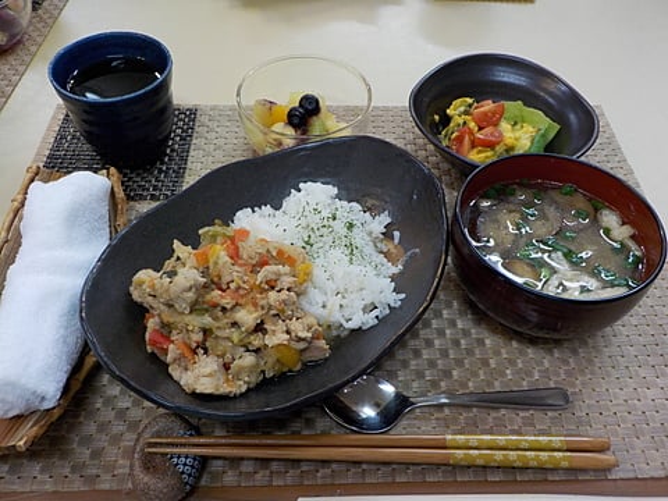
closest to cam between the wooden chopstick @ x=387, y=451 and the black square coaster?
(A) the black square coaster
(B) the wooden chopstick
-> B
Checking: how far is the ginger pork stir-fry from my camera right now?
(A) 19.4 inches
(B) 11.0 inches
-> A
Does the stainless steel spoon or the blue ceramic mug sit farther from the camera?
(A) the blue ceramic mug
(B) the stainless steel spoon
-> A
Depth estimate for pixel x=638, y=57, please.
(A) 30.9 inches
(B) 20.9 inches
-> A
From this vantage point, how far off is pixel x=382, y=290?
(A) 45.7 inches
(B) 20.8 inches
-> B
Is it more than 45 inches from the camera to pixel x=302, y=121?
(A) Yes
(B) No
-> B
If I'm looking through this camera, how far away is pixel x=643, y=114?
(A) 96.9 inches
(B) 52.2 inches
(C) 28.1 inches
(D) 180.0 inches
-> C
